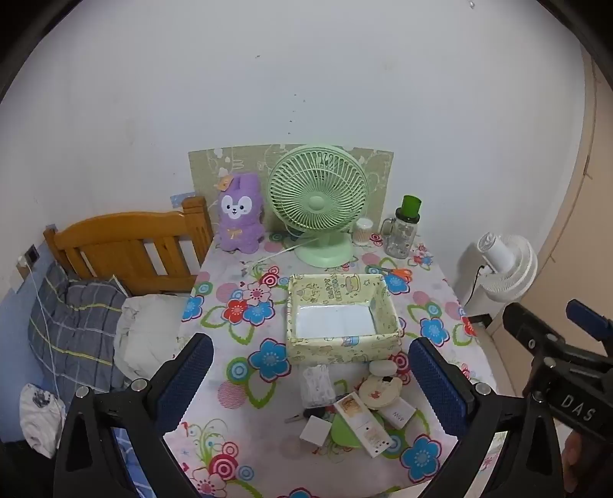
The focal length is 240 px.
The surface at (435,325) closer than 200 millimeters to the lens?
No

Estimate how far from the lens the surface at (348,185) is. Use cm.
43.7 centimeters

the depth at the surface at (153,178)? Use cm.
58.6 centimeters

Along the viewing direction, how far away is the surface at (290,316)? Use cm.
39.6 centimeters

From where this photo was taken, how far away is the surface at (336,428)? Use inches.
12.9 inches

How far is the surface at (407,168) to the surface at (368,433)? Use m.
0.693 meters

